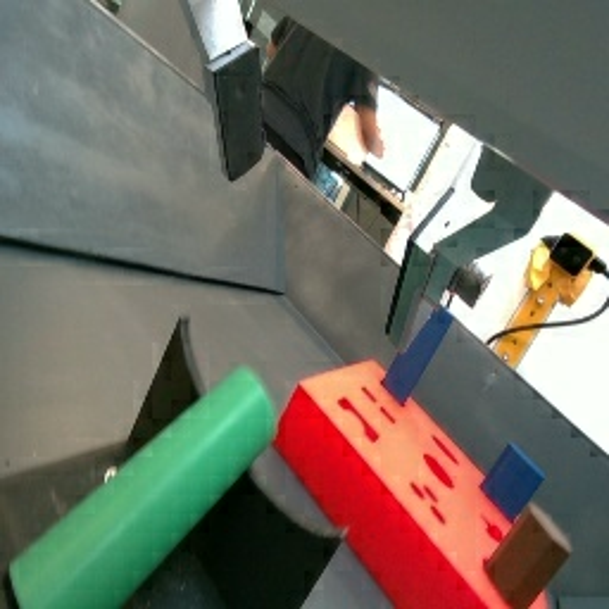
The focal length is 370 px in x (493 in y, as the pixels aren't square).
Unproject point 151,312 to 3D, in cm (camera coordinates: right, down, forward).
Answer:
(-13.8, 0.6, 34.8)

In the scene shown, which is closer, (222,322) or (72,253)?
(72,253)

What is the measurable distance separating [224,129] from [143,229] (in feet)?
0.926

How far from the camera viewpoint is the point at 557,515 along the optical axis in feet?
1.541

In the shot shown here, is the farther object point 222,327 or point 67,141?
point 222,327

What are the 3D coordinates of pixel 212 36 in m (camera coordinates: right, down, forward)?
(-0.031, -0.073, 0.133)

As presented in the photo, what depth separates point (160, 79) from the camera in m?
0.453

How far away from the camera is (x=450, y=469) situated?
389 millimetres

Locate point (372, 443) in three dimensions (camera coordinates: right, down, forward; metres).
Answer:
(0.063, 0.088, 0.313)

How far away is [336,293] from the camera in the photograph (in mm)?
621

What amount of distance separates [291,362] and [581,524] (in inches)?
15.44

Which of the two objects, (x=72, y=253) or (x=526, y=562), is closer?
(x=526, y=562)

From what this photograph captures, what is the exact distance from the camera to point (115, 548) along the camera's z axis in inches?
5.00

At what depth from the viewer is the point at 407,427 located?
400 millimetres

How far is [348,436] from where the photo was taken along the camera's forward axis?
29.4 centimetres

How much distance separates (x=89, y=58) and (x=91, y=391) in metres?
0.271

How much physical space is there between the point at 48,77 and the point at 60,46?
0.031 m

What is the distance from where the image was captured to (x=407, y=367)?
43.7 centimetres

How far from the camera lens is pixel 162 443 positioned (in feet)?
0.492

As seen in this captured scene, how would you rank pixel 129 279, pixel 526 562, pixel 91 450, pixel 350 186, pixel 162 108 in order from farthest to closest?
pixel 350 186
pixel 162 108
pixel 129 279
pixel 526 562
pixel 91 450

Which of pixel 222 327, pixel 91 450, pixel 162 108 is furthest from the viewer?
pixel 162 108

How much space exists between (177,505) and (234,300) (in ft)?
1.194

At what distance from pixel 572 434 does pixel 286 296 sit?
0.437 meters
